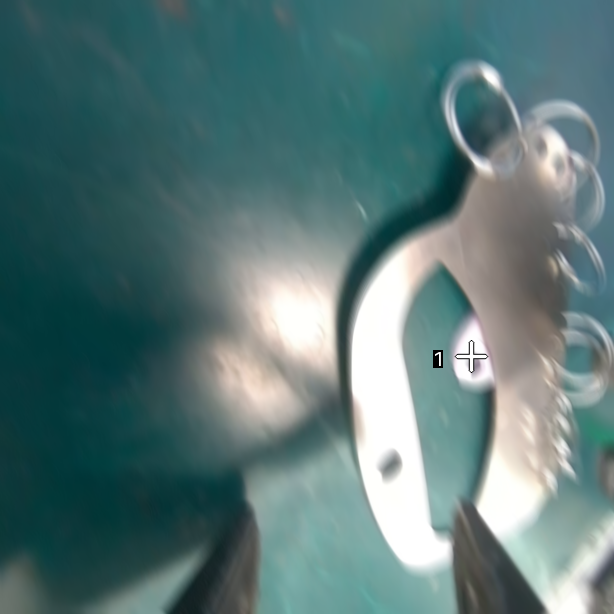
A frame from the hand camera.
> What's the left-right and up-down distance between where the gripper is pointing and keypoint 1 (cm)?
Right: 3.8cm, then up: 1.5cm
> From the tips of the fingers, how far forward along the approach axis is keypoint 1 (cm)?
4.2cm
